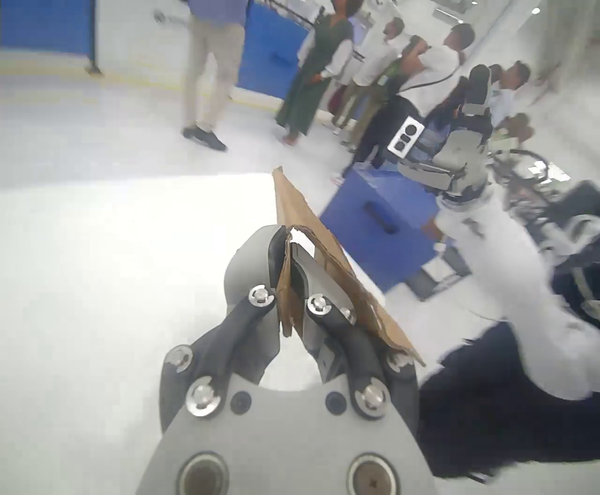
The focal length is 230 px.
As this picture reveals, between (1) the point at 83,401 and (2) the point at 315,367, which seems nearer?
(1) the point at 83,401

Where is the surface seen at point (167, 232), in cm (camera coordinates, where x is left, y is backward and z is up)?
(27.2, -48.8, 3.3)

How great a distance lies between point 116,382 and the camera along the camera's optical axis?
29.4 centimetres

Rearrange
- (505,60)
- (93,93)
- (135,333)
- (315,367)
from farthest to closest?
(505,60) > (93,93) > (315,367) > (135,333)

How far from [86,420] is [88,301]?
17.2 cm

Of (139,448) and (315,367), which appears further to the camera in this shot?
(315,367)

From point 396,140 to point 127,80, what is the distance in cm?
315.6

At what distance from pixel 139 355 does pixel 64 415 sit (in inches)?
4.16

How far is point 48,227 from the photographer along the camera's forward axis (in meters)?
0.383

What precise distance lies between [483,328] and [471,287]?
58.6 cm

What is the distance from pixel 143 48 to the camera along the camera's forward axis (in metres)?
2.095

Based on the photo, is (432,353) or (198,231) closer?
(198,231)

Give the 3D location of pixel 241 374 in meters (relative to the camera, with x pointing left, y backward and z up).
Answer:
(0.016, -0.073, -0.042)

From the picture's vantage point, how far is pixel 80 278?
35.9 centimetres

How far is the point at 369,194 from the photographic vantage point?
30.25 inches

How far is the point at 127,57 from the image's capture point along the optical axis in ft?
6.851

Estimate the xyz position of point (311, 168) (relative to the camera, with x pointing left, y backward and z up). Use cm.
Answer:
(-22.8, -257.5, 90.6)

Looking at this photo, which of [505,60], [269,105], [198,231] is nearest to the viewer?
[198,231]

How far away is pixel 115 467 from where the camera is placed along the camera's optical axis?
0.787 ft

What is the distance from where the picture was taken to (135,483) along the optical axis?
23.9 centimetres

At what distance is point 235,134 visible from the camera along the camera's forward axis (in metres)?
2.384

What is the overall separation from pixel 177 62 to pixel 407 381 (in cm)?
332.1

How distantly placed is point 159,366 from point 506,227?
58.4cm
